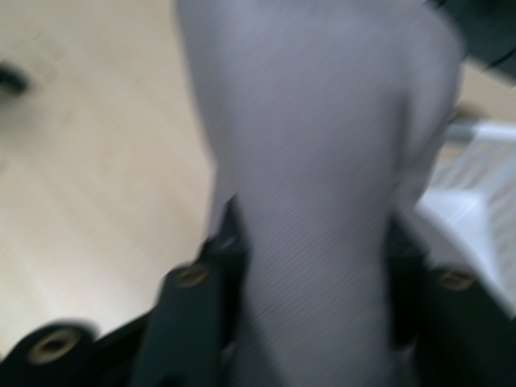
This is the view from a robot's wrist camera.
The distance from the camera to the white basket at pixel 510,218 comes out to 25.9 cm.
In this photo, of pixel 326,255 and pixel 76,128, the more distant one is pixel 76,128.
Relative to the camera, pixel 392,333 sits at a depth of 7.8 cm.
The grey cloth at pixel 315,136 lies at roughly 8.0 cm from the camera.
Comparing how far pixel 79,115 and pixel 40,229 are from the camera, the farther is pixel 79,115.
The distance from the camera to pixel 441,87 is 10.2 cm.
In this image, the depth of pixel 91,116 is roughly 36.2 cm.
